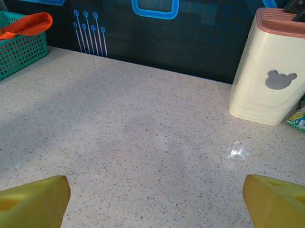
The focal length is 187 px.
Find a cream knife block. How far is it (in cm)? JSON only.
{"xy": [267, 80], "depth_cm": 34.7}
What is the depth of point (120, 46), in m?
0.607
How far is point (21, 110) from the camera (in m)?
0.453
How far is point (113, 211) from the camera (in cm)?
29.2
